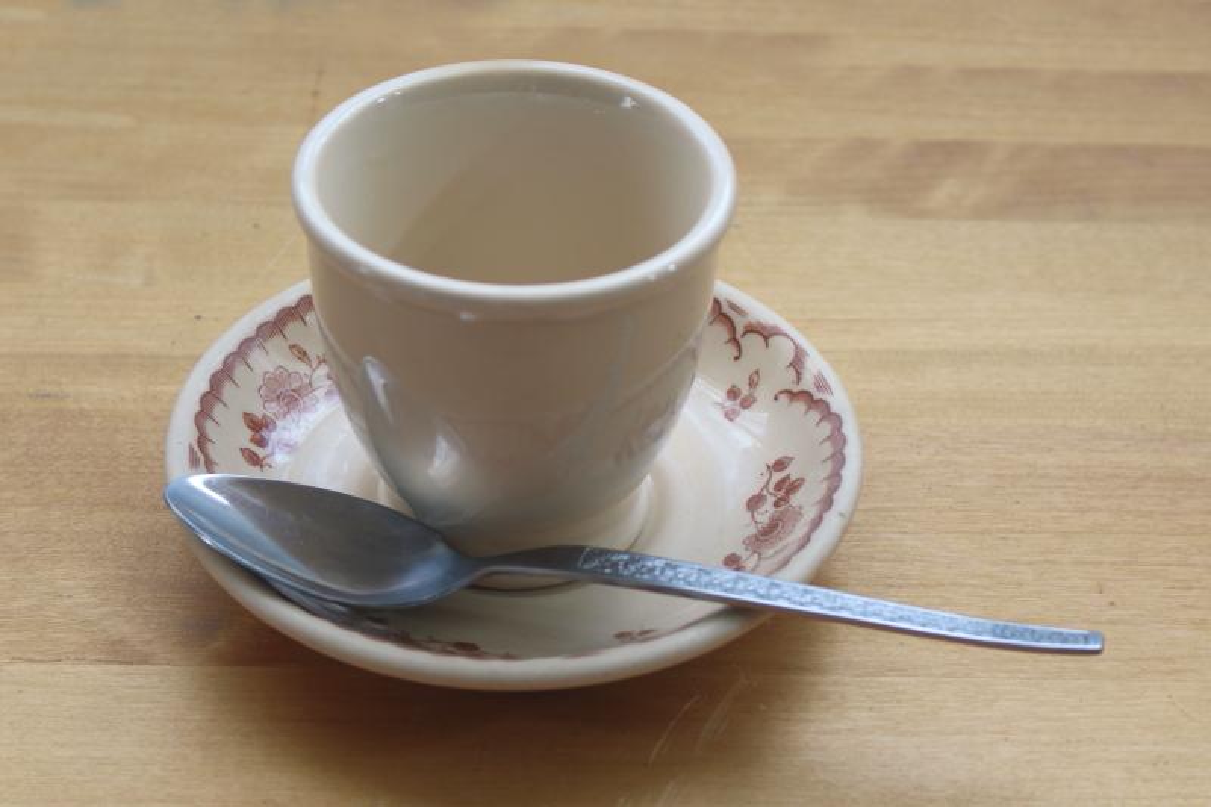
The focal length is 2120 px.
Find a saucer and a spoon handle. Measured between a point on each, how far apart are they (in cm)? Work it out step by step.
Saucer: pixel (698, 494), depth: about 44.9 cm
Spoon handle: pixel (784, 597), depth: about 37.9 cm
Difference across the image: about 2.0 cm
Depth difference = 44.9 - 37.9 = 7.0 cm
Total distance = sqrt(difference across the image^2 + depth difference^2) = sqrt(2.0^2 + 7.0^2) = 7.3 cm
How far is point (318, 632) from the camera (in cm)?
37.9
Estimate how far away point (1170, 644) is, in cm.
41.8
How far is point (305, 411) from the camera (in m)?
0.464
